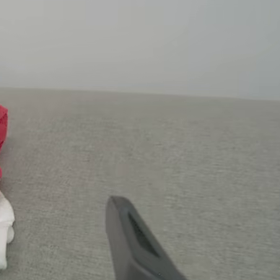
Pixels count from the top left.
Prompt: Let me know whether the spot at <112, 187> is farther from the camera than 60 centimeters. Answer yes or no.
Response: No.

Prompt: Camera distance of the spot at <44, 246>? Reply in plain English.
Response: I'd say 22.4 centimeters.

Prompt: So how far is the spot at <252, 171> from the spot at <112, 187>? Reply in plain English.
Response: About 10.7 centimeters.

Prompt: i need the depth for the spot at <69, 71>
Reply in plain English.
Response: About 58.3 centimeters.

Prompt: Find out if the spot at <252, 171> is farther than 60 centimeters from the camera
Answer yes or no.
Response: No.

Prompt: How far back from the lens is the spot at <232, 130>? Reply in plain English.
Response: Somewhere near 36.2 centimeters.

Prompt: distance camera the spot at <125, 117>
Reply in plain English.
Response: About 37.0 centimeters from the camera.

